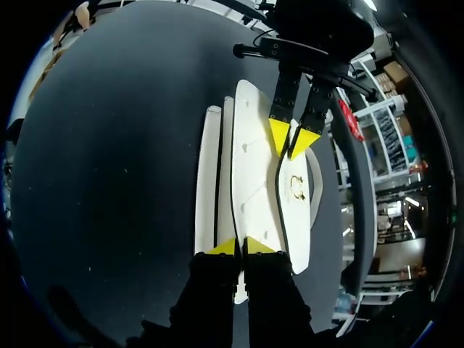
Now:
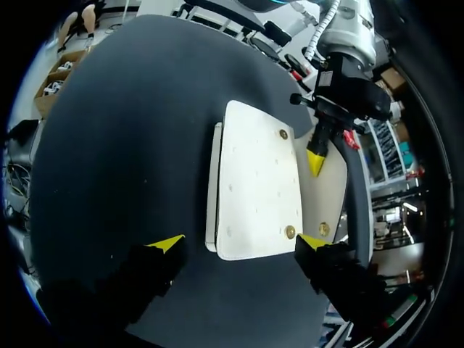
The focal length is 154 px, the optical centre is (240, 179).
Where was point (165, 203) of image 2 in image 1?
[151, 201]
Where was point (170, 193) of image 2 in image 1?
[156, 187]
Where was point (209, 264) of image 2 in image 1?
hidden
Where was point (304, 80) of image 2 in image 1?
hidden
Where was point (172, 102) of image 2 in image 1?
[163, 77]
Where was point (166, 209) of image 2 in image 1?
[152, 209]
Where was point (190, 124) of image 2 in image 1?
[185, 101]
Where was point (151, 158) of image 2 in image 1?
[133, 142]
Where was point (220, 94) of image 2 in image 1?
[222, 71]
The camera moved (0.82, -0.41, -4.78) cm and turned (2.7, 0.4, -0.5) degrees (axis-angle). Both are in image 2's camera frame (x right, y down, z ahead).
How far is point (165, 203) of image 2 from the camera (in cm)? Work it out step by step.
In image 1: (151, 201)
Lens distortion: too large to triangulate
Estimated depth ≈ 16.6 cm
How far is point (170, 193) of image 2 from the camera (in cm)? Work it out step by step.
In image 1: (156, 187)
Lens distortion: too large to triangulate
Estimated depth ≈ 17.2 cm
